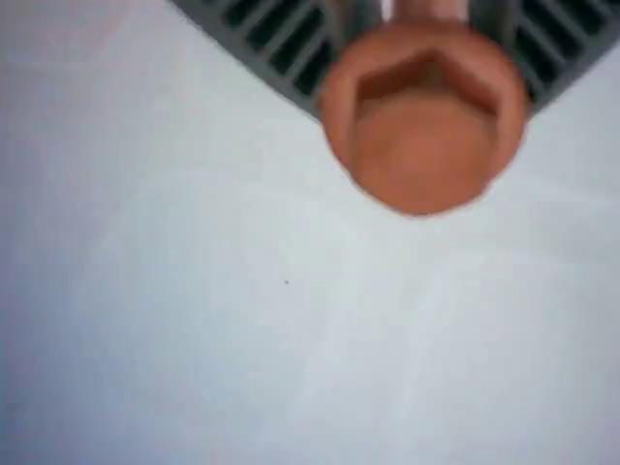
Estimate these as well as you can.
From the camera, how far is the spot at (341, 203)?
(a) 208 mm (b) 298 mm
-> a
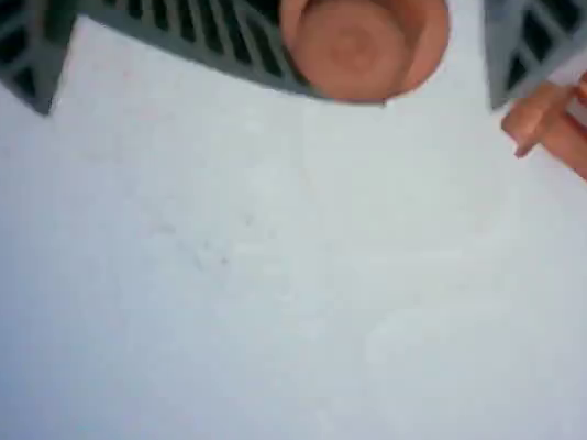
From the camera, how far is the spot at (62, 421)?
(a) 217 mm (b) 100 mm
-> a
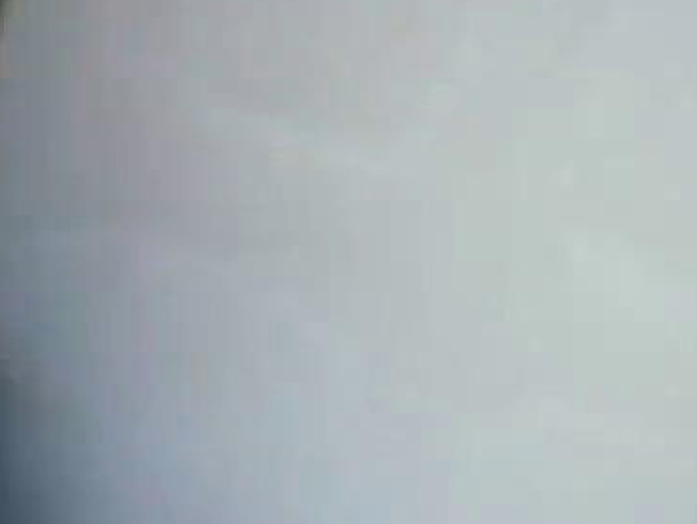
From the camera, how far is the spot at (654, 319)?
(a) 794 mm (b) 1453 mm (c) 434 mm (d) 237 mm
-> d
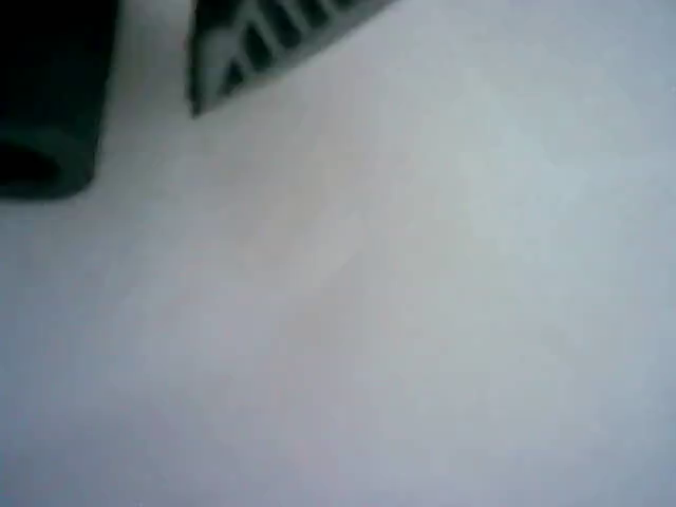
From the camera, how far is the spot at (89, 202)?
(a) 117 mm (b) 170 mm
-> a
